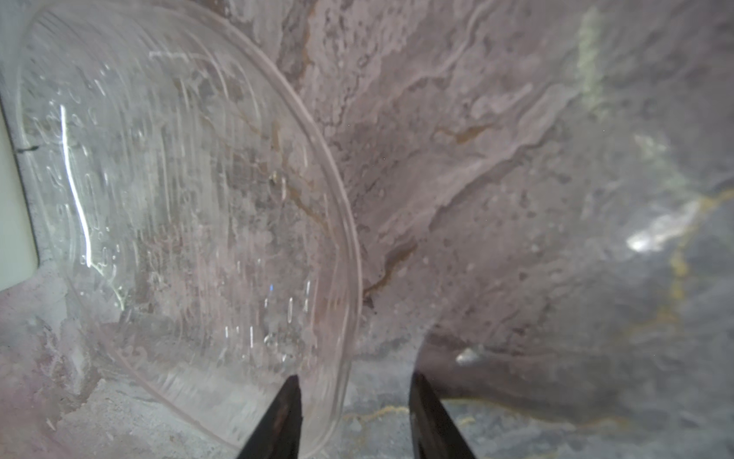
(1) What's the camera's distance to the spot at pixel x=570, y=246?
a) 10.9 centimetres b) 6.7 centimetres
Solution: b
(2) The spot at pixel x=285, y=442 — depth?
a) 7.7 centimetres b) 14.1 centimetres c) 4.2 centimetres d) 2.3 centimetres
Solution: a
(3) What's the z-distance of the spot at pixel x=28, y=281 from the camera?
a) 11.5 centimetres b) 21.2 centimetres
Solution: b
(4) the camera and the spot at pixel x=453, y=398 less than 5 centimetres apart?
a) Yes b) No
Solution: b
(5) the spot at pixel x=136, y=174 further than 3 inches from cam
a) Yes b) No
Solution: a
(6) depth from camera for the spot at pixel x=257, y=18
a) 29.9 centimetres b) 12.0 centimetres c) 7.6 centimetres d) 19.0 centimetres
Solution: c
